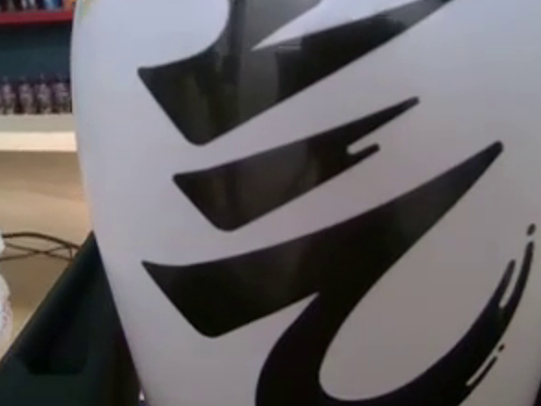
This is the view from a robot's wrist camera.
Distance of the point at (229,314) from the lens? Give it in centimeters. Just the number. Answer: 7.0
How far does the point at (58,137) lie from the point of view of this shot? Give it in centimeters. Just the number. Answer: 58.2
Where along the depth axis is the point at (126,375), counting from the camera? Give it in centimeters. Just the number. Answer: 8.9
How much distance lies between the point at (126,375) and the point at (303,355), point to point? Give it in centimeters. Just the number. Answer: 3.2
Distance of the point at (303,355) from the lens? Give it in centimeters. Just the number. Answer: 7.0
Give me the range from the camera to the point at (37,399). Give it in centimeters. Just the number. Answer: 7.4
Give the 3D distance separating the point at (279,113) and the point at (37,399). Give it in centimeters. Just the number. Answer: 4.7
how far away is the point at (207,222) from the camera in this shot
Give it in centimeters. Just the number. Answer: 6.6
